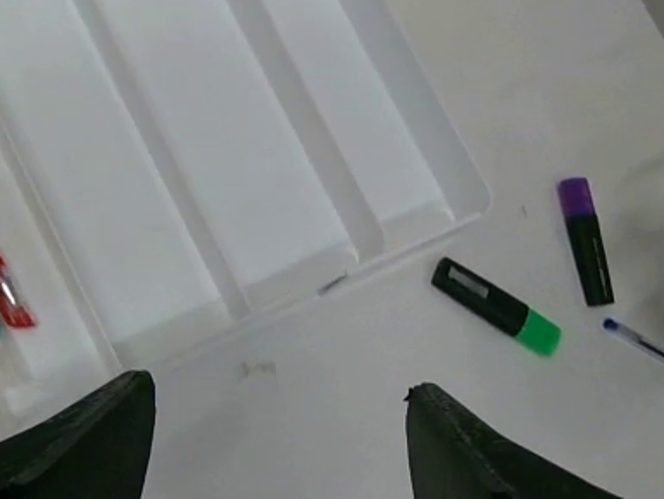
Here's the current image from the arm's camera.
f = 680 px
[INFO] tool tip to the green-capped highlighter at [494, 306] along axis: 22.8 cm.
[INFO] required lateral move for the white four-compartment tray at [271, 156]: Left.
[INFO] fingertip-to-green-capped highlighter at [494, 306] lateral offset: Right by 13.8 cm.
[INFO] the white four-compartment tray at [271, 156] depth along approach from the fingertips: 28.6 cm.
